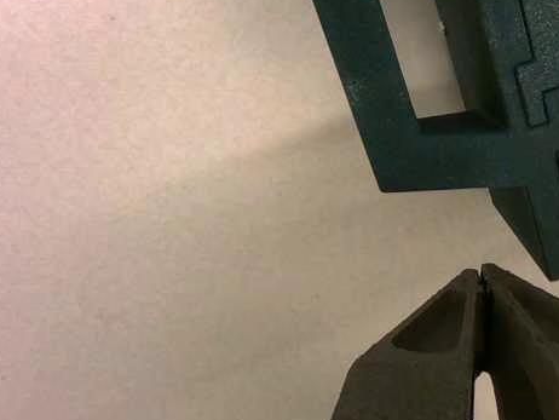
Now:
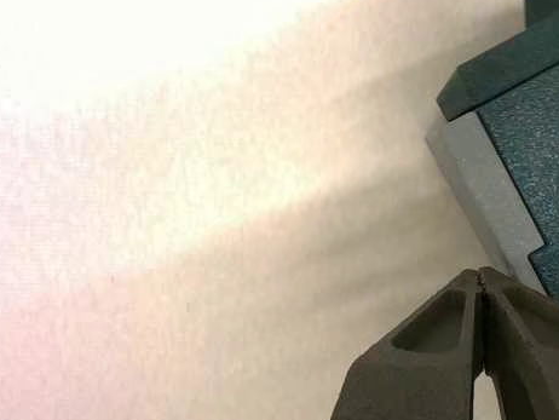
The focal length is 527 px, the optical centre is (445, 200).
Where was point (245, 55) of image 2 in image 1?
out of view
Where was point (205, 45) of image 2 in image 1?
out of view
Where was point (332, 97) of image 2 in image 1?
out of view
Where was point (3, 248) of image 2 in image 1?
out of view
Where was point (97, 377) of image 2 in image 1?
out of view
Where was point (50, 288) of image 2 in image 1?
out of view
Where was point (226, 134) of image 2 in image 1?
out of view
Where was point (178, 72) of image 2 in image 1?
out of view
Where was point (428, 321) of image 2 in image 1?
on the gripper
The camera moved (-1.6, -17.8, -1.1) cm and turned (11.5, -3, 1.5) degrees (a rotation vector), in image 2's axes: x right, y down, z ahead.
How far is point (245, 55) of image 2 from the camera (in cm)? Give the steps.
Same point in image 1: out of view, so can't triangulate
Depth ≈ 19.4 cm
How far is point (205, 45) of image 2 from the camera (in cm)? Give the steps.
Same point in image 1: out of view, so can't triangulate
Depth ≈ 19.2 cm
